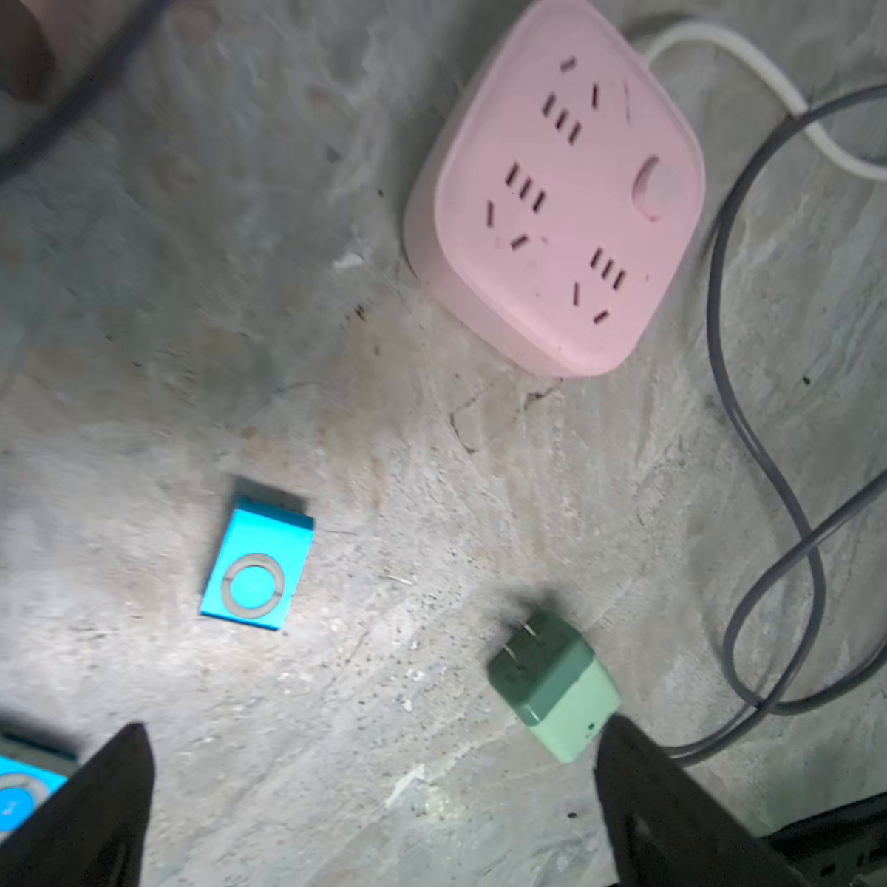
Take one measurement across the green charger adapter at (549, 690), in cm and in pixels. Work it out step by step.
Physical size ≈ 4.0 cm
Endpoints: (519, 717), (593, 651)
Size in pixels = √((593 - 519)² + (717 - 651)²) = 99 px
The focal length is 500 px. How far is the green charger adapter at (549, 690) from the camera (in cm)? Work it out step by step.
Depth = focal length · physical size / size in pixels = 500 · 4.0 / 99 = 20.2 cm
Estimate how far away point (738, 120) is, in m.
0.227
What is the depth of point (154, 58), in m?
0.151
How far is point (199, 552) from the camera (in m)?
0.176
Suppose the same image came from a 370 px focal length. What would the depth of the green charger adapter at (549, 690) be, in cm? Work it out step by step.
Depth = focal length · physical size / size in pixels = 370 · 4.0 / 99 = 14.9 cm
